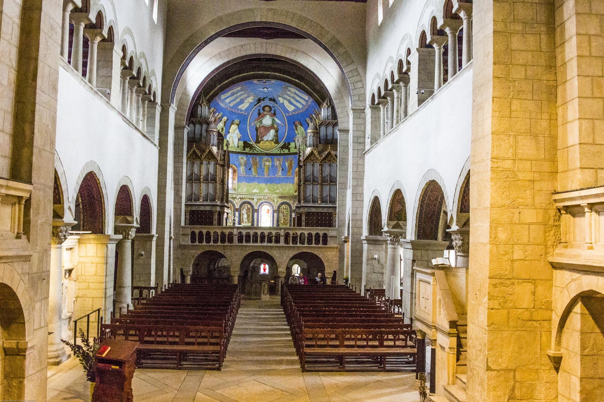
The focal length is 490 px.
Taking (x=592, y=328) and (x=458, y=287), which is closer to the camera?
(x=592, y=328)

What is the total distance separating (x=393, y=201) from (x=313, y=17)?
392 inches

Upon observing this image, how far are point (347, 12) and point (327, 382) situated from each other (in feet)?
56.9

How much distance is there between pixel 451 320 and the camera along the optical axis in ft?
23.6

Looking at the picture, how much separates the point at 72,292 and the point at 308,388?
8128 millimetres

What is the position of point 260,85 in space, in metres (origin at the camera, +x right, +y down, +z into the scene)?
(-2.68, -7.47, 31.69)

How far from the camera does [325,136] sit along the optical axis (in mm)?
30422

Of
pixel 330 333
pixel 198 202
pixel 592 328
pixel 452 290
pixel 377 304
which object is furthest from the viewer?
pixel 198 202

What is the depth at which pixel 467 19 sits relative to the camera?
11.2 metres

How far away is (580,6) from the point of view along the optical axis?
20.5ft

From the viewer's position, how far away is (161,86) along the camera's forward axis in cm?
2105

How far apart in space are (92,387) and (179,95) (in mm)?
19934

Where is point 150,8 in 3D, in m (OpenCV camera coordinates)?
(-5.78, -7.34, 18.69)

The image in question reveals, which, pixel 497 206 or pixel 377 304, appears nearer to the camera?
pixel 497 206

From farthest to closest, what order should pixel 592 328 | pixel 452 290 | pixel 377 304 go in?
pixel 377 304 → pixel 452 290 → pixel 592 328

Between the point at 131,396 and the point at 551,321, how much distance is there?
5935mm

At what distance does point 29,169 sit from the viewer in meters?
6.72

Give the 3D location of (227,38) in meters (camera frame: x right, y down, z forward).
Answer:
(-3.88, -8.48, 25.59)

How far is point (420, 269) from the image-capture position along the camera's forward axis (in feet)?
26.9

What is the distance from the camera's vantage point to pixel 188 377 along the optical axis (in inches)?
394

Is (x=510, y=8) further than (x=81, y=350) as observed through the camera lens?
No

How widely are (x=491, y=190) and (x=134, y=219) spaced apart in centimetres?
1333

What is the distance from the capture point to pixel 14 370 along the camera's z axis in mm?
6613
